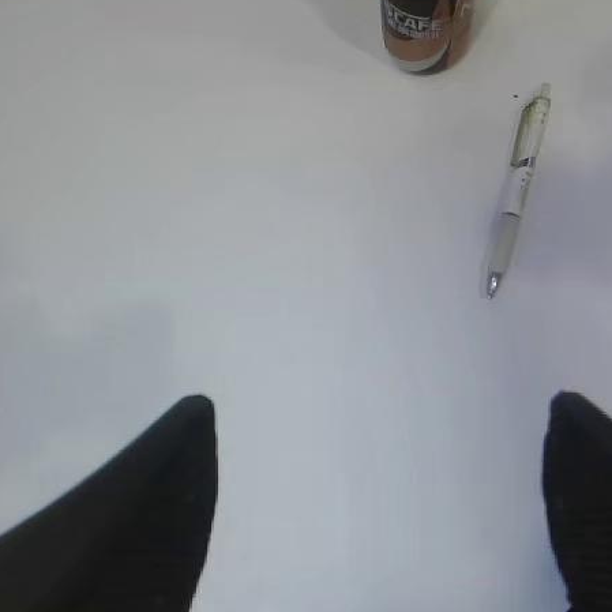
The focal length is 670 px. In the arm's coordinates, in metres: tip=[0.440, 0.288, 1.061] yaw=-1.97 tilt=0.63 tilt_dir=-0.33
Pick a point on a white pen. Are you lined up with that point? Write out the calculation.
White pen: at (513, 192)
Where the gripper would land if lowered straight down: (397, 445)
Offset right in the picture ≈ 0.072 m
Offset up in the picture ≈ 0.153 m
Picture right, in the arm's axes = (cos(yaw), sin(yaw)) = (cos(-1.97), sin(-1.97)) = (-0.389, -0.921)
Picture up, in the arm's axes = (-sin(yaw), cos(yaw)) = (0.921, -0.389)
Move = offset right × picture right + offset up × picture up = 0.072 × (-0.389, -0.921) + 0.153 × (0.921, -0.389) = (0.113, -0.126) m
New position = tip + move = (0.440, 0.288) + (0.113, -0.126) = (0.553, 0.162) m
Length of the move = √(0.113² + (-0.126)²) = 0.169 m
Lined up (within 0.02 m)? 0.169 ≥ 0.02, so no
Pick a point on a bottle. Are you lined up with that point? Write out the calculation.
Bottle: at (424, 7)
Where the gripper would land if lowered straight down: (397, 445)
Offset right in the picture ≈ 0.016 m
Offset up in the picture ≈ 0.239 m
Picture right, in the arm's axes = (cos(yaw), sin(yaw)) = (cos(-1.97), sin(-1.97)) = (-0.389, -0.921)
Picture up, in the arm's axes = (-sin(yaw), cos(yaw)) = (0.921, -0.389)
Move = offset right × picture right + offset up × picture up = 0.016 × (-0.389, -0.921) + 0.239 × (0.921, -0.389) = (0.214, -0.108) m
New position = tip + move = (0.440, 0.288) + (0.214, -0.108) = (0.654, 0.180) m
Length of the move = √(0.214² + (-0.108)²) = 0.240 m
Lined up (within 0.02 m)? 0.240 ≥ 0.02, so no
